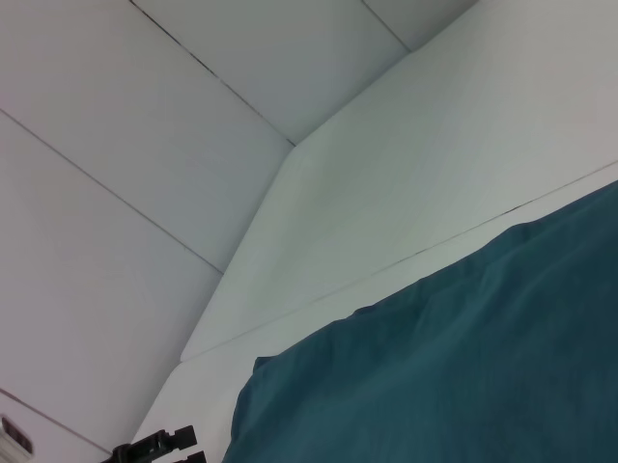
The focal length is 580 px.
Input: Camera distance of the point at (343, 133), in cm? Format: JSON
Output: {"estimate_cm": 110.9}
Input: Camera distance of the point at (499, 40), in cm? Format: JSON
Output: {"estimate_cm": 79.0}
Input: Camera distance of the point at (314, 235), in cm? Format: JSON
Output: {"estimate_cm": 87.9}
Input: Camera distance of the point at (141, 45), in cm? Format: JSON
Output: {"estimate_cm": 118.5}
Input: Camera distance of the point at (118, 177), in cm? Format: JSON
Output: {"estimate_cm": 109.8}
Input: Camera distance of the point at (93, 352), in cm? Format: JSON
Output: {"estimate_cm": 98.3}
